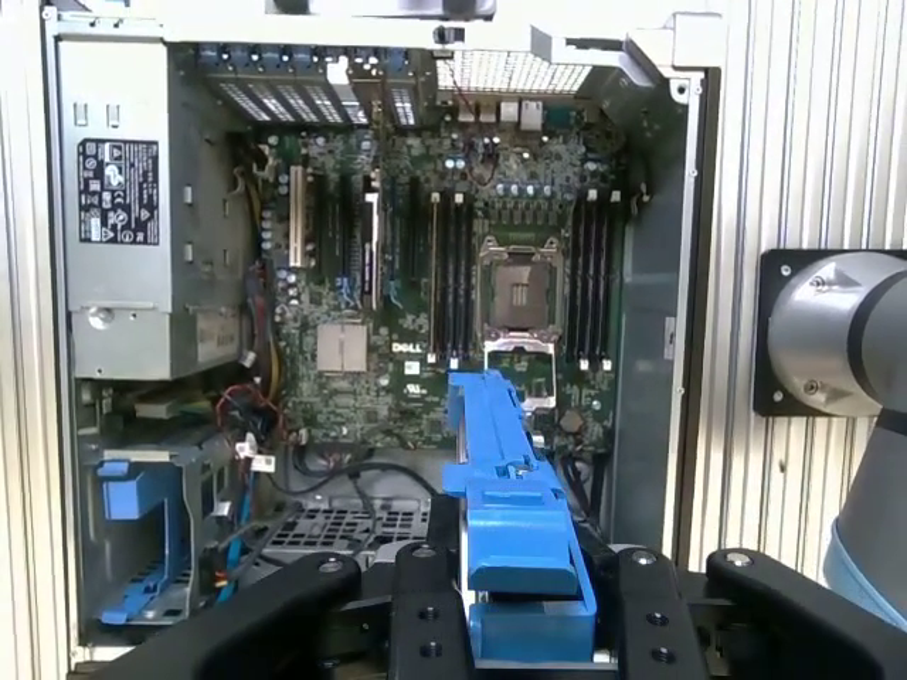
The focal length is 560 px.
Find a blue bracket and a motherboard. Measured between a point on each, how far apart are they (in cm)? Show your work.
Blue bracket: at (525, 546), depth ≈ 11.0 cm
Motherboard: at (451, 247), depth ≈ 49.8 cm
Gap across the image ≈ 12.9 cm
Depth gap = 49.8 - 11.0 = 38.8 cm
Straight-line distance = √(gap across the image² + depth gap²) = √(12.9² + 38.8²) = 40.9 cm
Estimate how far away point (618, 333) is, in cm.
50.8
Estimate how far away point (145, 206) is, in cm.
35.1
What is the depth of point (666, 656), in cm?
8.2
